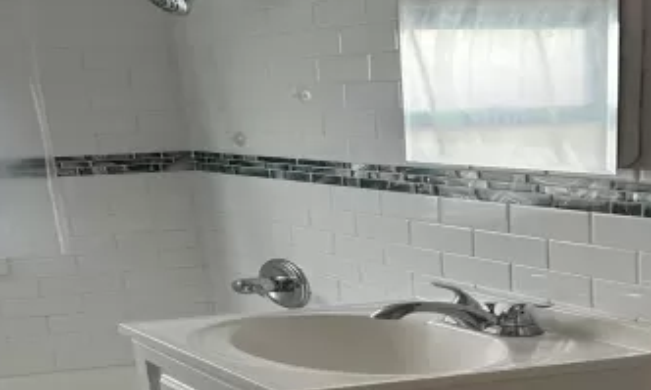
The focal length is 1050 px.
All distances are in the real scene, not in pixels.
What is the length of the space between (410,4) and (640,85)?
0.62 metres

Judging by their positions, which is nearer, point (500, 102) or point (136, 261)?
point (500, 102)

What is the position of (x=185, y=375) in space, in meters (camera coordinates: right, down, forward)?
(-0.28, 0.36, 2.06)

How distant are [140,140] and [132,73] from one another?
0.73 feet

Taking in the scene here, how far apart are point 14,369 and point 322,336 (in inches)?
61.7

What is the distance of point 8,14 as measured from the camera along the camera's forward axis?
3.23 m

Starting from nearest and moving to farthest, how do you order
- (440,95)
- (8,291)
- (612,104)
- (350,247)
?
(612,104), (440,95), (350,247), (8,291)

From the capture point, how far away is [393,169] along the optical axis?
8.37 ft

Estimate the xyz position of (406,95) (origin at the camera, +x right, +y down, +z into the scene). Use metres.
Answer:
(0.18, -0.22, 2.42)

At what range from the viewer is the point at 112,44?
11.2ft

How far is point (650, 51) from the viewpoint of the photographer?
1.90 metres

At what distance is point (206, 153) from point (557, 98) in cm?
164

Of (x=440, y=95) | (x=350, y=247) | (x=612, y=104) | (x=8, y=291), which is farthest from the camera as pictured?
(x=8, y=291)

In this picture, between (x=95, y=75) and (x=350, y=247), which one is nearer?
(x=350, y=247)

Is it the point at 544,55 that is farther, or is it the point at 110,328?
the point at 110,328

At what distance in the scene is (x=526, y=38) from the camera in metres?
2.09

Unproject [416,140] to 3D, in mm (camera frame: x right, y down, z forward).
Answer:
(202, -122, 2404)

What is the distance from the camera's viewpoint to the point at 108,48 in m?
3.42

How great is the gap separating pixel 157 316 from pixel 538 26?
194 cm

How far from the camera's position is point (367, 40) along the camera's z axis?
8.44 feet

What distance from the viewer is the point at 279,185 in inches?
120

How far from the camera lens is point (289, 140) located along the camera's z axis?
9.69 ft

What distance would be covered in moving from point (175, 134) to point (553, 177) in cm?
173
